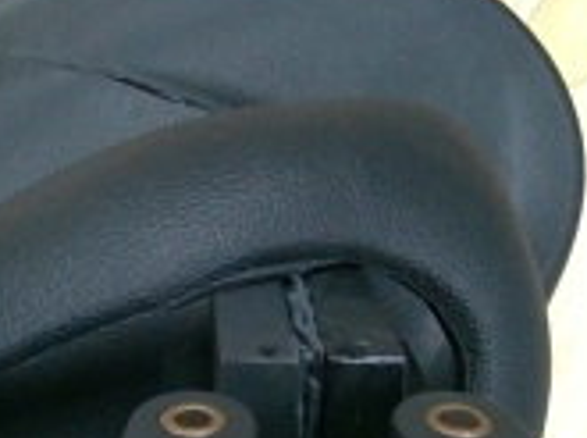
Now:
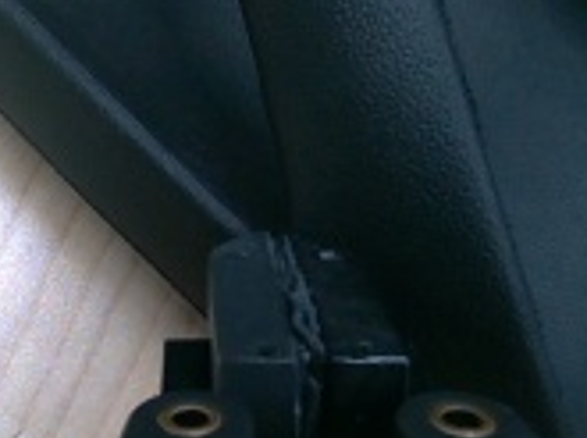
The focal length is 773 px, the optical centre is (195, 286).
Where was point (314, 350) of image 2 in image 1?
on the gripper
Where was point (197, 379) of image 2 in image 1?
on the gripper
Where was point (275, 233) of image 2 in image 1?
moved
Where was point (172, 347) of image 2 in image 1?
on the gripper
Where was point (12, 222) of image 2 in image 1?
out of view
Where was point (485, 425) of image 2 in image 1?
on the gripper
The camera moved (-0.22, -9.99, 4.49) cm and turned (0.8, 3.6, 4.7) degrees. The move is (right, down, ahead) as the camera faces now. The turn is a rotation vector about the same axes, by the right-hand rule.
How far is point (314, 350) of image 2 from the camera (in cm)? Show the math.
Match in image 1: it moves with the camera, so can't triangulate
Depth: about 7.9 cm
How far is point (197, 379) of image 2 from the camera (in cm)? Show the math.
Match in image 1: it moves with the camera, so can't triangulate
Depth: about 9.0 cm
